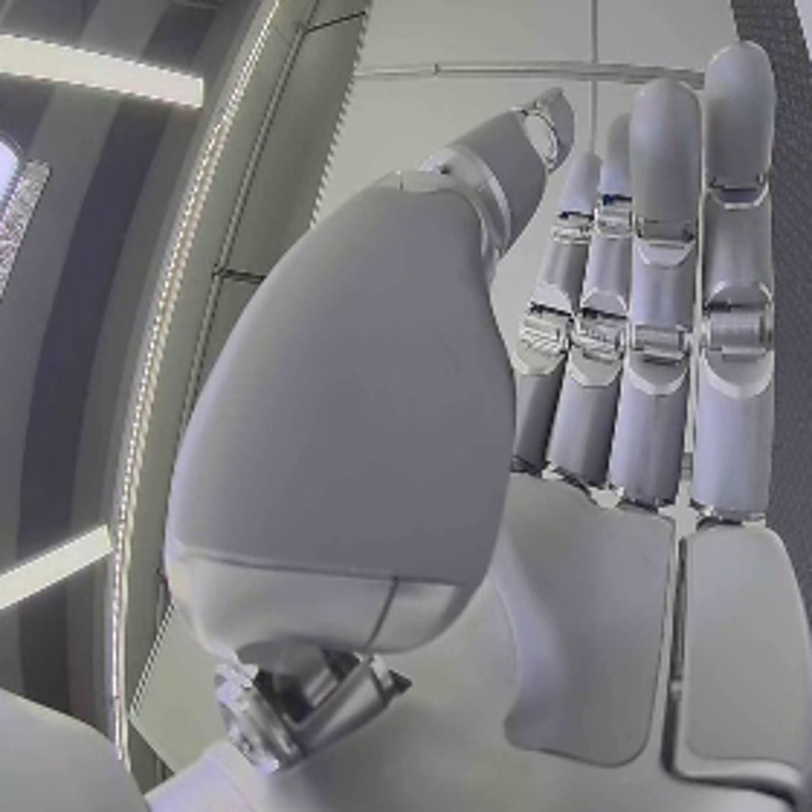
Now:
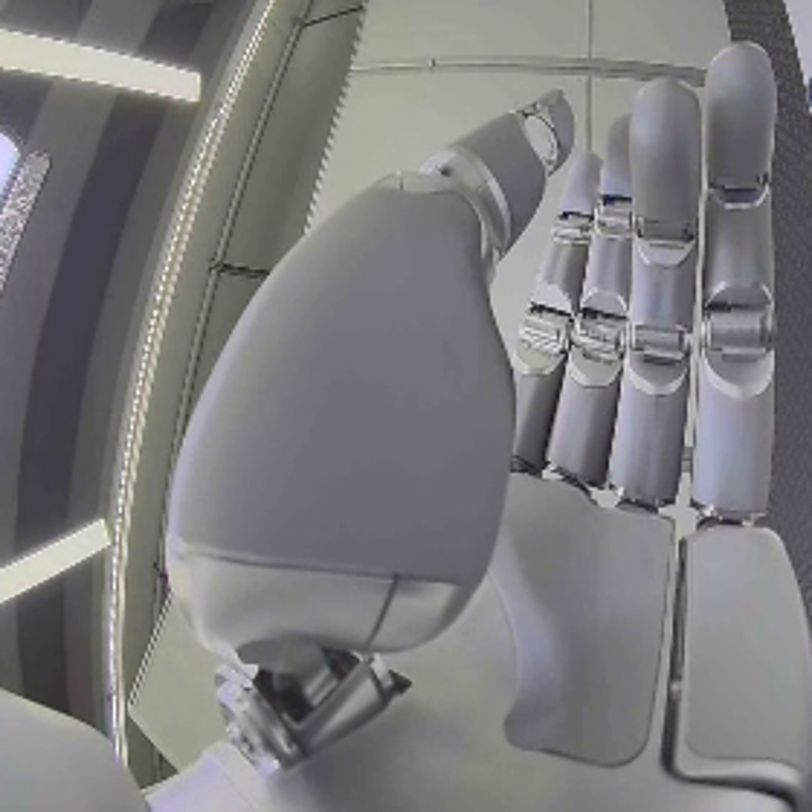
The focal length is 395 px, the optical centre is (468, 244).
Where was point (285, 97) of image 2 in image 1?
[289, 103]
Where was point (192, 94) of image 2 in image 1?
[196, 100]
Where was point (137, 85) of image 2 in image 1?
[142, 91]
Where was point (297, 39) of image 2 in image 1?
[300, 45]
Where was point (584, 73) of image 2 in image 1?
[590, 78]
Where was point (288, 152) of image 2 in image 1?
[291, 158]
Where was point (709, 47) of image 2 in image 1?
[709, 48]
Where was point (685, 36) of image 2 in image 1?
[692, 40]
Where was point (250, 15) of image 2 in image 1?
[253, 21]
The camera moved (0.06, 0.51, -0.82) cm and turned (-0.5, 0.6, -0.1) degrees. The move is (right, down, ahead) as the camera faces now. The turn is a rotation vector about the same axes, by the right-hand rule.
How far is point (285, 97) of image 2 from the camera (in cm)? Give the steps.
Same point in image 1: (289, 103)
Lens distortion: too large to triangulate
Estimated depth ≈ 184.9 cm
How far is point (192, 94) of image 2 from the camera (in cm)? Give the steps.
Same point in image 1: (196, 100)
Lens distortion: too large to triangulate
Estimated depth ≈ 125.7 cm
